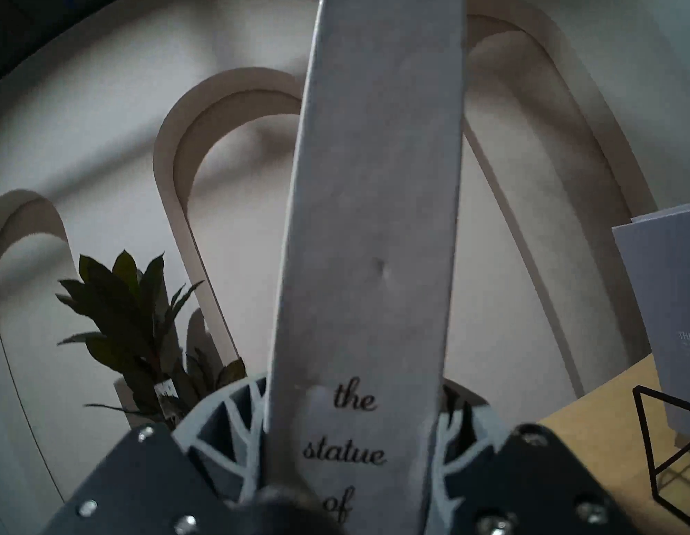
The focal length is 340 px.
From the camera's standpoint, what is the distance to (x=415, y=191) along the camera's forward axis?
8.8cm

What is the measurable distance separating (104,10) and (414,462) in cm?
238.8

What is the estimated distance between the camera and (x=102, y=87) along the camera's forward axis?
4.650ft

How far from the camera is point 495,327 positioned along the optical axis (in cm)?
131.5

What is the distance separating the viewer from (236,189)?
5.124 ft

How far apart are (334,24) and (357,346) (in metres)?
0.090

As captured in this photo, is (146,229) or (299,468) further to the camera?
(146,229)

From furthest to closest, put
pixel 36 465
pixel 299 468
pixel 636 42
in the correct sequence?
pixel 636 42 > pixel 36 465 > pixel 299 468

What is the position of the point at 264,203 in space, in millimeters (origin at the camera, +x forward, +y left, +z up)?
(1554, 375, 297)

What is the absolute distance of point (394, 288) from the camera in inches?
3.38

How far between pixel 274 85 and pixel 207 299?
103.0 centimetres

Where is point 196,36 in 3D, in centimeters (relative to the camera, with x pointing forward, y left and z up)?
(144.1, 69.9, 108.6)

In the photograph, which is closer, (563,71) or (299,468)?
(299,468)

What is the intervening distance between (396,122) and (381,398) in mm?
73

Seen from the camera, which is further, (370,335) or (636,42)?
(636,42)

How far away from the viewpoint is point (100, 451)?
141.8cm

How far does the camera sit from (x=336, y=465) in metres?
0.082

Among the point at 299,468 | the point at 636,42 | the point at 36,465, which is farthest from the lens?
the point at 636,42

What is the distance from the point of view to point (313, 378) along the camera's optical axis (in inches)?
3.28

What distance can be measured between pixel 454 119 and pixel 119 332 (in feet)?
4.059

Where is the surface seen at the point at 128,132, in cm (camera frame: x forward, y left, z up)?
(139.2, 96.6, 60.7)

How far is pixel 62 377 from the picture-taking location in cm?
145.0
